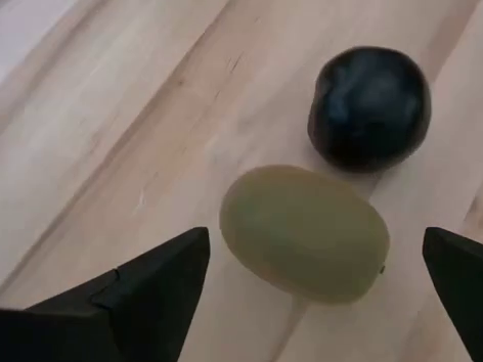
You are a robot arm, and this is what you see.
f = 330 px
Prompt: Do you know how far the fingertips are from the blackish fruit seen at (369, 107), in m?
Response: I estimate 0.062 metres.

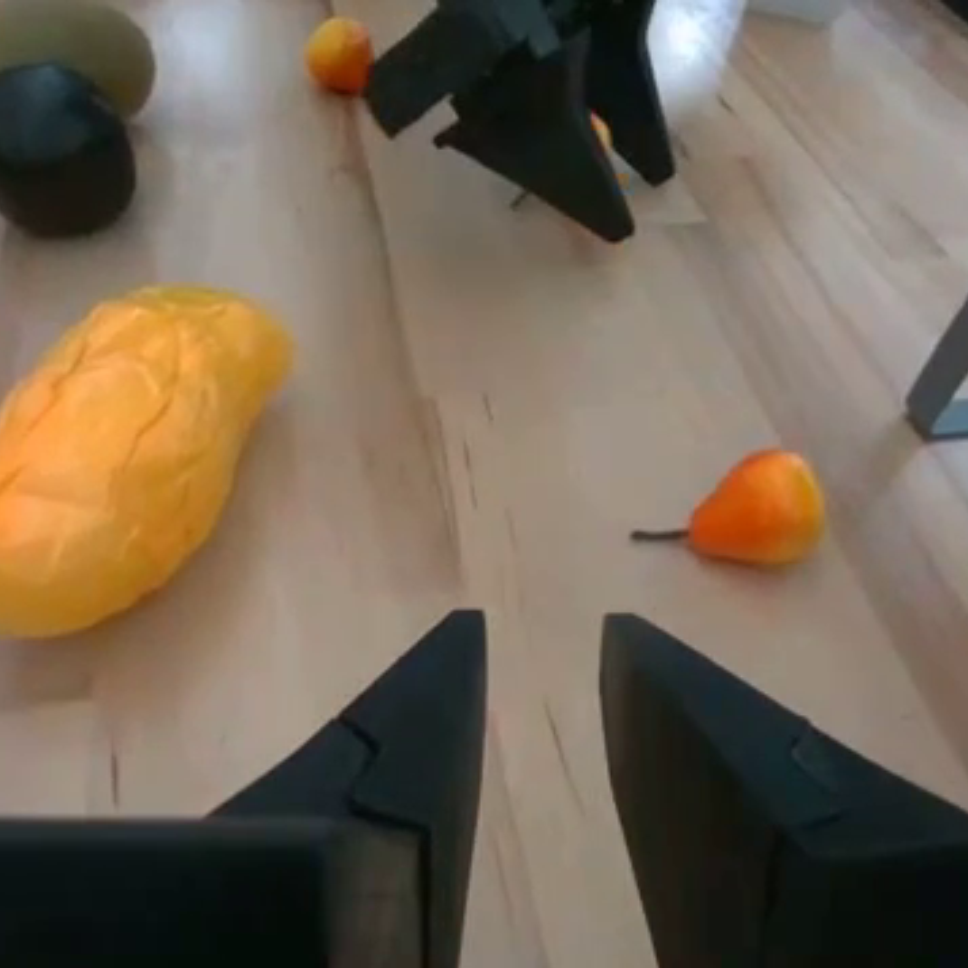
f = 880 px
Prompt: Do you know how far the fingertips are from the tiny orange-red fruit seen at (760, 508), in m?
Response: I estimate 0.138 metres.

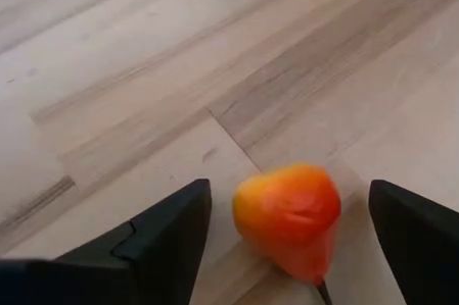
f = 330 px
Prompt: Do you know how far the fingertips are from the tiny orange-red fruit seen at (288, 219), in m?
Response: I estimate 0.022 metres.

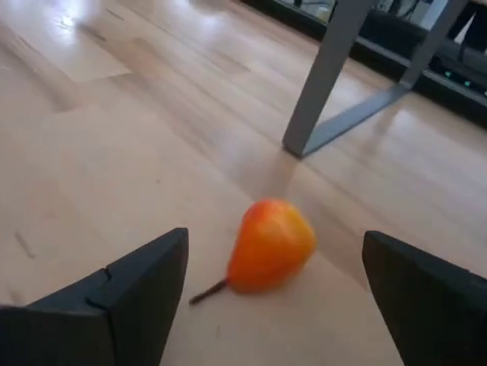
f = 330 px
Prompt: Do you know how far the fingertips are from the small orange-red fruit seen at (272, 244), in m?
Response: I estimate 0.008 metres.

